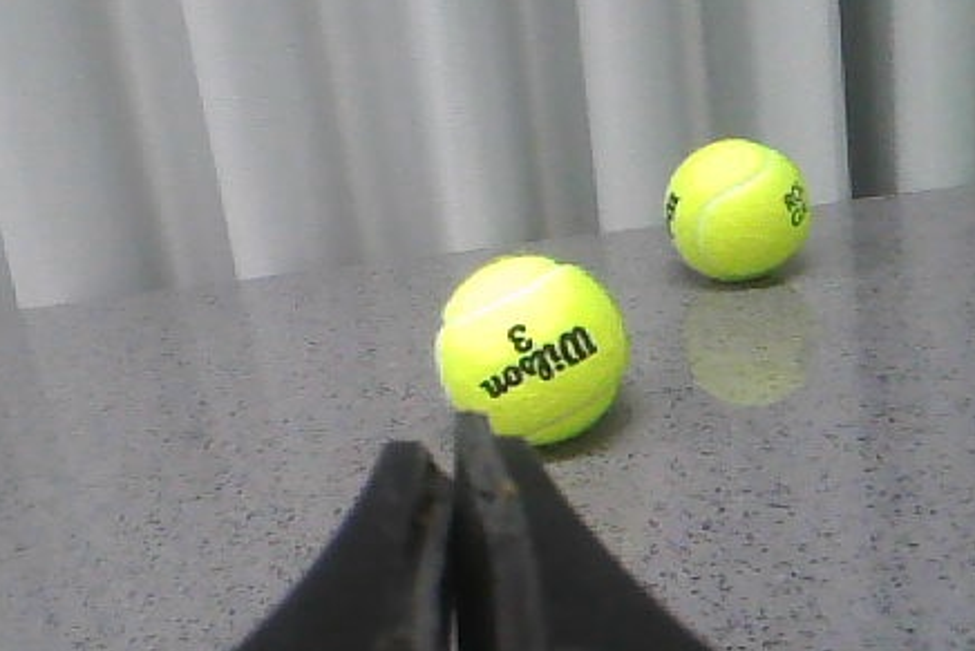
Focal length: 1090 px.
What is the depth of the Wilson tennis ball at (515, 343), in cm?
37.7
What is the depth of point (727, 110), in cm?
66.8
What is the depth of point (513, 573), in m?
0.09
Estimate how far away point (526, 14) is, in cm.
65.4
